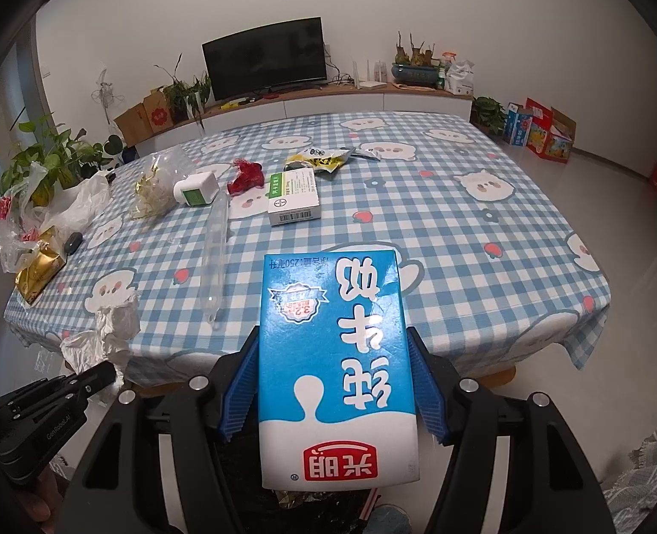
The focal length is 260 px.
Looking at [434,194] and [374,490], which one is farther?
[434,194]

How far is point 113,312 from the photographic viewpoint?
143 mm

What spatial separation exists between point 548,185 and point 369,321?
1.77 metres

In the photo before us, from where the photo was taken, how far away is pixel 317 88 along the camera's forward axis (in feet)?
4.32

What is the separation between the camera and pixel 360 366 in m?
0.10

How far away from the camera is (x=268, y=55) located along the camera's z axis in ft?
3.73

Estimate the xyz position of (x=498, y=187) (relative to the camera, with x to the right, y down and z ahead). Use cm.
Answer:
(26.2, -12.3, 33.1)

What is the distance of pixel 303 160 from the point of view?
1.237 feet

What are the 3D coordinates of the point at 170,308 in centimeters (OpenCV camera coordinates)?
(-17.0, 4.5, 24.3)

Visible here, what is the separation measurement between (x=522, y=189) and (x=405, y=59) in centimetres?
139.8

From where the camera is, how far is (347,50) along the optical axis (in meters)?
1.19

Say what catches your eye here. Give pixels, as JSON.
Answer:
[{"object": "tissue", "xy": [105, 339]}]

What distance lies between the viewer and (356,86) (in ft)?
4.18

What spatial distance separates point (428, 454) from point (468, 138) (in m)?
0.72

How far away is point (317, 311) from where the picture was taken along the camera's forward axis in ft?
0.36

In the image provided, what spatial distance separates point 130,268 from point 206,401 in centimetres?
33.0

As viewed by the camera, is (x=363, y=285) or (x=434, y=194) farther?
(x=434, y=194)

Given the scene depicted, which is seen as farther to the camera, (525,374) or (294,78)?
(294,78)
